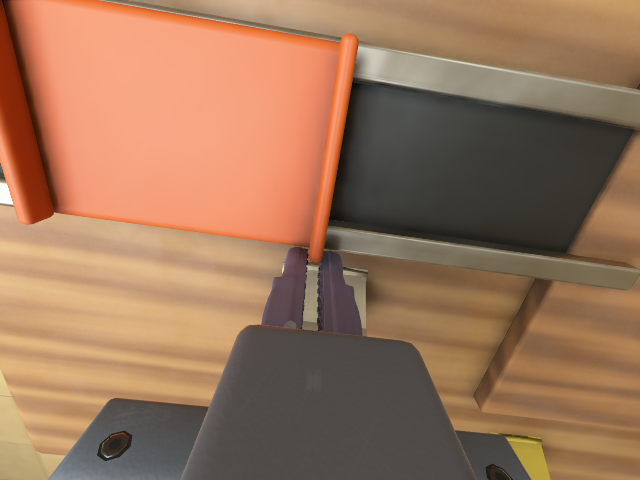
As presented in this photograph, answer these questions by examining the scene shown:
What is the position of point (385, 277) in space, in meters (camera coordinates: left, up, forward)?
(-0.047, -0.027, 0.208)

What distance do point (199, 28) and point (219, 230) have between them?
91 mm

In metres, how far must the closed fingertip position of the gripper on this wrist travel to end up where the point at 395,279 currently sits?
0.073

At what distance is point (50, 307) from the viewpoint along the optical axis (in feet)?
0.727

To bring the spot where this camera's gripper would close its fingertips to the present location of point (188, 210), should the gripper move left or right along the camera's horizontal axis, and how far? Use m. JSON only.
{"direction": "left", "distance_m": 0.066}

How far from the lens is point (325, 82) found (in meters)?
0.127

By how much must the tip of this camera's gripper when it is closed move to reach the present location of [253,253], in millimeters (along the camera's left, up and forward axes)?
(42, 4, 33)

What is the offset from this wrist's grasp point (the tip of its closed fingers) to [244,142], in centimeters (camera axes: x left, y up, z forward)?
(3.2, 6.0, -3.0)

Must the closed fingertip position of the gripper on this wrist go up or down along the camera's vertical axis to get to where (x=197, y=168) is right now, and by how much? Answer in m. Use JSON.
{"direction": "up", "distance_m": 0.049}

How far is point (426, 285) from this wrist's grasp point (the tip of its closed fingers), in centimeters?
9.4

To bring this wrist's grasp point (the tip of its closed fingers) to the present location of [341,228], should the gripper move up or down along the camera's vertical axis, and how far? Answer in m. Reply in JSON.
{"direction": "up", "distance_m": 0.020}

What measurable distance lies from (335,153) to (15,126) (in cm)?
14.1

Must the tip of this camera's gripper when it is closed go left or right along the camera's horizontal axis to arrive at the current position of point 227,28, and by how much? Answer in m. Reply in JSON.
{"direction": "left", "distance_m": 0.035}

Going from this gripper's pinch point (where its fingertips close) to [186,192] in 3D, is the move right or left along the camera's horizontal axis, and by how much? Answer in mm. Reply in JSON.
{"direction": "left", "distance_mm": 65}

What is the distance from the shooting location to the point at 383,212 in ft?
0.574

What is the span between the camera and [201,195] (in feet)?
0.488

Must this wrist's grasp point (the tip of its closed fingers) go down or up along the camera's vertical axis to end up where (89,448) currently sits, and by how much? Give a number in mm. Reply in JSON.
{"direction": "down", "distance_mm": 21}

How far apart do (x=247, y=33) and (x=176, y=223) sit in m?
0.097

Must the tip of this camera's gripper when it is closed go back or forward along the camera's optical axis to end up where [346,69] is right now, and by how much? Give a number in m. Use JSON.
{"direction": "back", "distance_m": 0.057}

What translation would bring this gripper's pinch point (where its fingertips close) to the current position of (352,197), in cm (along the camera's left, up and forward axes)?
(-2.3, 3.8, 0.3)
